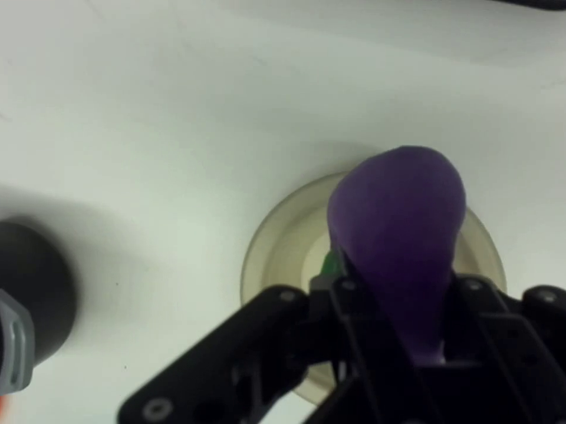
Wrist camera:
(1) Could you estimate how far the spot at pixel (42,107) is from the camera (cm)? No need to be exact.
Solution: 31 centimeters
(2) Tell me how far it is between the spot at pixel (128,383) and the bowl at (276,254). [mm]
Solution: 157 millimeters
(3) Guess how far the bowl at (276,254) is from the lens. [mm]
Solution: 299 millimeters
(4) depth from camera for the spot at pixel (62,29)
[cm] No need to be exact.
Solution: 30 centimeters
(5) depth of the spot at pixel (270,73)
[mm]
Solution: 283 millimeters
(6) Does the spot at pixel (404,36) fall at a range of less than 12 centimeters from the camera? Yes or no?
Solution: No
